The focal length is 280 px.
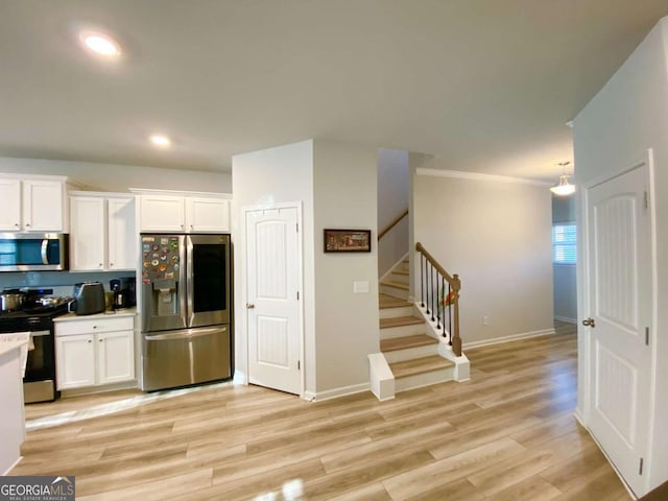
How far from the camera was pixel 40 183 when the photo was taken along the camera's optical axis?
309 cm

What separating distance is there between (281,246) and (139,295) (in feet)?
5.70

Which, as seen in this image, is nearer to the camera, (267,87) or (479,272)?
(267,87)

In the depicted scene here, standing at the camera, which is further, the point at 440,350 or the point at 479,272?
the point at 479,272

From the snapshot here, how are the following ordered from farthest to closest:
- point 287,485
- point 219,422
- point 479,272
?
point 479,272 → point 219,422 → point 287,485

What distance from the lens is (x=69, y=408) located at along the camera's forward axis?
287 centimetres

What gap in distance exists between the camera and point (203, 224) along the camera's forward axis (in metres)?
3.49

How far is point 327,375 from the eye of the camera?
3023 mm

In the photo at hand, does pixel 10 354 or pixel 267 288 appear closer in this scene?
pixel 10 354

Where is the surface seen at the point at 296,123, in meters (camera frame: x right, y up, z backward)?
(-0.35, 1.19, -2.61)

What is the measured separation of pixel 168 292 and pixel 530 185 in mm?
5902

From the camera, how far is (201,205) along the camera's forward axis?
3475 millimetres

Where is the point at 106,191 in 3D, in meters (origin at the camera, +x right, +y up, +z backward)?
(-3.04, 0.79, -3.75)

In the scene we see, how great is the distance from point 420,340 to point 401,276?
152 cm

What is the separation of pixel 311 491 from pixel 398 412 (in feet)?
3.93

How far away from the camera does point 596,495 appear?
5.79ft

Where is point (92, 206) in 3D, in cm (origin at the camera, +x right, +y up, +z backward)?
(-289, 53, -334)

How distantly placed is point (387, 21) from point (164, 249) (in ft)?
10.1

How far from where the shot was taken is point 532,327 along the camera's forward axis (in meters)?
4.95

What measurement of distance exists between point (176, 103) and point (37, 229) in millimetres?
2396

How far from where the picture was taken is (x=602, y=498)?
174cm

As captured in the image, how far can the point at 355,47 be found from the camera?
163cm

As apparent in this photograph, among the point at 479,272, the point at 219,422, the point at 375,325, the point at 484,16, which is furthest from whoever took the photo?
the point at 479,272
